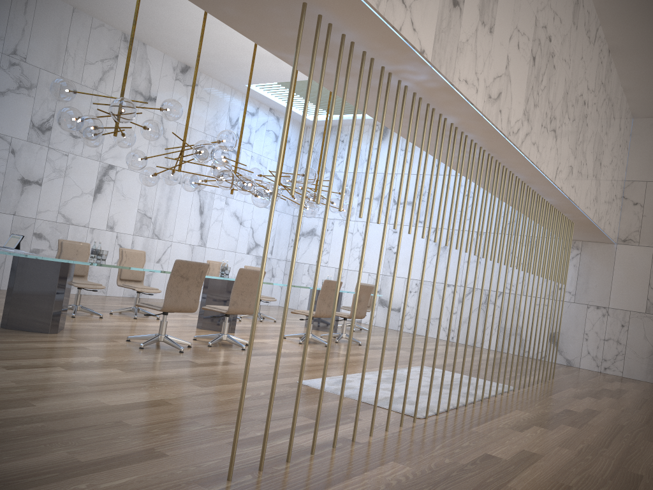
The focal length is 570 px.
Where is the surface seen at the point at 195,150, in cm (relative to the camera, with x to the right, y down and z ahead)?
(-164, -119, 710)

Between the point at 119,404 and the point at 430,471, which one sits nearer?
the point at 430,471

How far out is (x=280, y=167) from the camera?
2880mm

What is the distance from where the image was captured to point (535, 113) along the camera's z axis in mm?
5570

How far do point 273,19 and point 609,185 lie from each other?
26.8 feet

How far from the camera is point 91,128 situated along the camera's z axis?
6106mm

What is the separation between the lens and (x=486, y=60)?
4.35 meters

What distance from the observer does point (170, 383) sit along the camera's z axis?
183 inches

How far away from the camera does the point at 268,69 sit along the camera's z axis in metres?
11.5

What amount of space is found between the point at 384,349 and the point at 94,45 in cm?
890

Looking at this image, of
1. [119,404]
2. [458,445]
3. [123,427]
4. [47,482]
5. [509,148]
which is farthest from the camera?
[509,148]

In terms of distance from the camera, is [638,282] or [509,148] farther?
[638,282]

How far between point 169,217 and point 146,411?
28.5 feet

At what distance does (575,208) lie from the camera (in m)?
7.86

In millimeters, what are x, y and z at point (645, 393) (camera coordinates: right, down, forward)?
(4938, 2294, 8749)

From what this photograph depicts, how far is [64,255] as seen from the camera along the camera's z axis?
6401mm

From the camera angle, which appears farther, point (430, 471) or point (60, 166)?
point (60, 166)

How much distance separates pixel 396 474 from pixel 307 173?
1801 millimetres

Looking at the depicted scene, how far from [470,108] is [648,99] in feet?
24.7

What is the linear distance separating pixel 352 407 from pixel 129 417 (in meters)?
1.93

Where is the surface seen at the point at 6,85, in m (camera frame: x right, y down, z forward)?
(-5.13, -2.56, 9.08)

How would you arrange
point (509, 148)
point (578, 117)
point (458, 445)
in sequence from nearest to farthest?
point (458, 445), point (509, 148), point (578, 117)

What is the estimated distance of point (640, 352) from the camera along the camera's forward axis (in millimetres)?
10531
